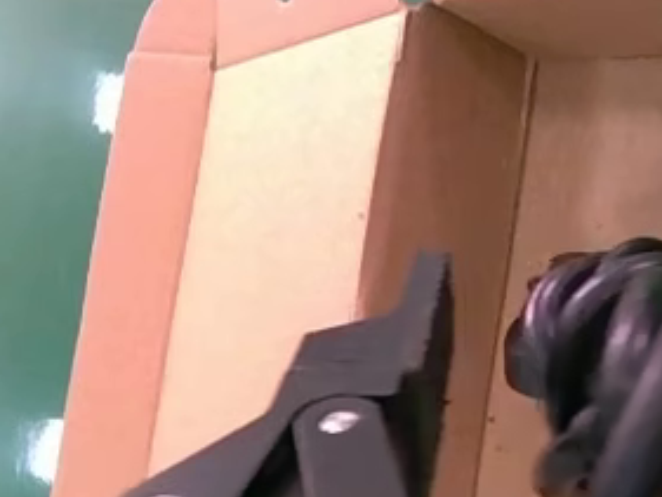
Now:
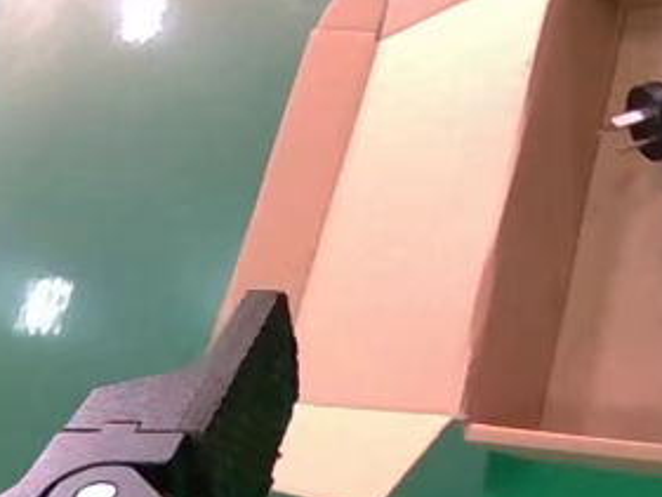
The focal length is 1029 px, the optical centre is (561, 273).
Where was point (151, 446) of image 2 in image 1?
on the gripper
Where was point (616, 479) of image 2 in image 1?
out of view
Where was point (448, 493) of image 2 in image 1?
hidden
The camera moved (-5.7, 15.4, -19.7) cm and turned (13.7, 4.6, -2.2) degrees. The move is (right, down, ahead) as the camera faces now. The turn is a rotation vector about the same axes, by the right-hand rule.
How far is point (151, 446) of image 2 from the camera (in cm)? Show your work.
Match in image 1: it moves with the camera, so can't triangulate
Depth ≈ 11.6 cm
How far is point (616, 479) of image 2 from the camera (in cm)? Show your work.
Match in image 1: out of view, so can't triangulate
Depth ≈ 41.4 cm
